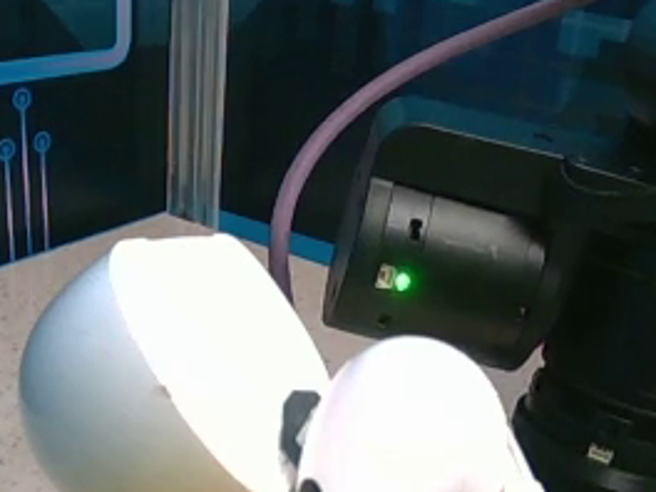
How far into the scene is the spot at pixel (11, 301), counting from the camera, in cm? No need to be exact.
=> About 74 centimeters.
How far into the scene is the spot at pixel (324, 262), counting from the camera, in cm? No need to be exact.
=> About 89 centimeters.
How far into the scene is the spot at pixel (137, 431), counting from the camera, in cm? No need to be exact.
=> About 7 centimeters.
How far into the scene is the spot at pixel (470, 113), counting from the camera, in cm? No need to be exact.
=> About 28 centimeters.
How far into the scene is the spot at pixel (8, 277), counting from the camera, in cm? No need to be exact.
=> About 78 centimeters.
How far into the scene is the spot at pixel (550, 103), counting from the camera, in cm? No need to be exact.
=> About 77 centimeters.
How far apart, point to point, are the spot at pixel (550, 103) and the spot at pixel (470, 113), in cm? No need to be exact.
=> About 51 centimeters.
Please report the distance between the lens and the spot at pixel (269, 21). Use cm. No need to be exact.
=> About 90 centimeters.
